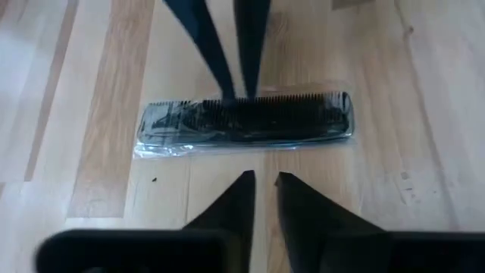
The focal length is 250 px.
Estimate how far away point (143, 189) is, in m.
0.147
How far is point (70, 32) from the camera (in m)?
0.226
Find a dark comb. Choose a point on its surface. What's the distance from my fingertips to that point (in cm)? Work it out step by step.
Where the fingertips would meet: at (266, 179), depth ≈ 10.9 cm
Dark comb: at (290, 120), depth ≈ 13.0 cm
Ahead = object depth − fingertip depth = 13.0 − 10.9 = 2.1 cm
Right of the fingertips ≈ 1.5 cm
Down from the fingertips ≈ -2.8 cm
Total distance = √(ahead² + right² + down²) = √(2.1² + 1.5² + (-2.8)²) = 3.8 cm
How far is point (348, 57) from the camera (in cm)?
13.1
